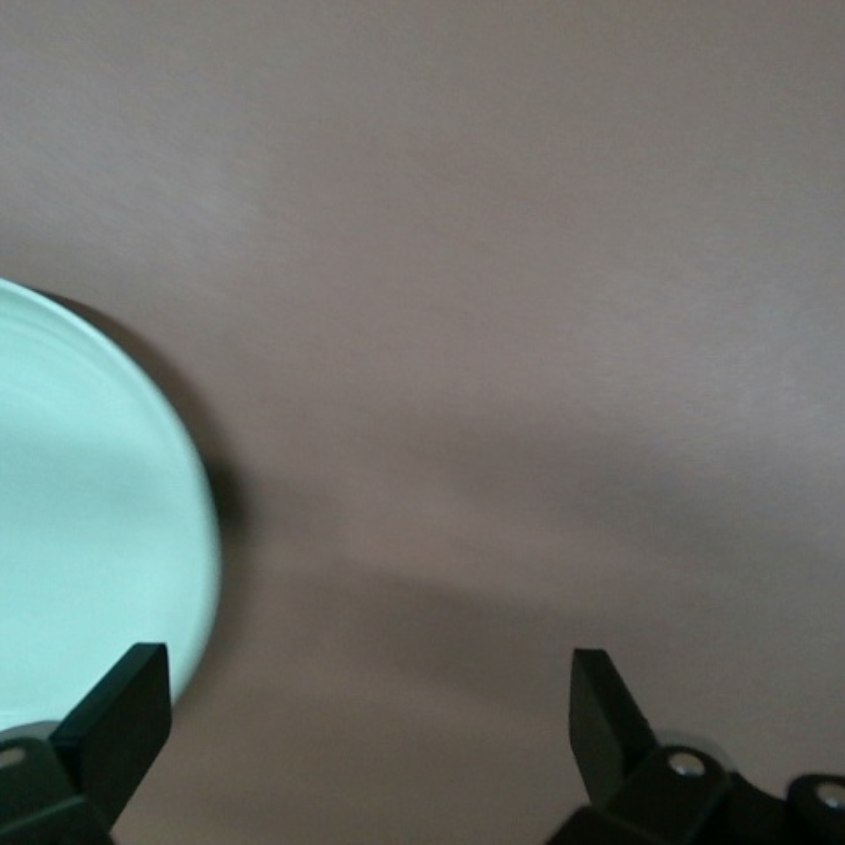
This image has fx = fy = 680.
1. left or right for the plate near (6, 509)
Left.
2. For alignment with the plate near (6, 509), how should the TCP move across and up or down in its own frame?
Left 14.5cm, up 2.4cm.
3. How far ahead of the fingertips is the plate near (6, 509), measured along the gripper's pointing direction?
9.5cm.
